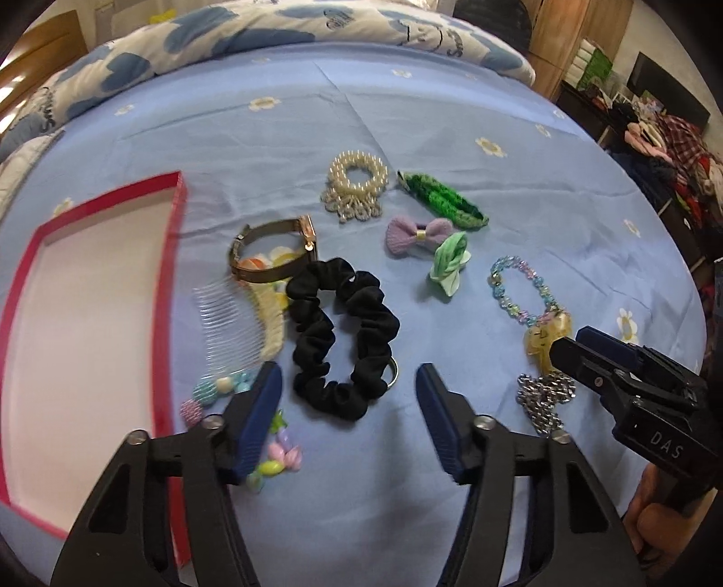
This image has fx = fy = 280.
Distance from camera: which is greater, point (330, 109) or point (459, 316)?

Point (330, 109).

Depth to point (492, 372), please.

About 15.7 cm.

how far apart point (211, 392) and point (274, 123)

About 31.0 cm.

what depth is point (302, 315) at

About 14.8 cm.

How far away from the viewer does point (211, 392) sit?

About 13.0 cm.

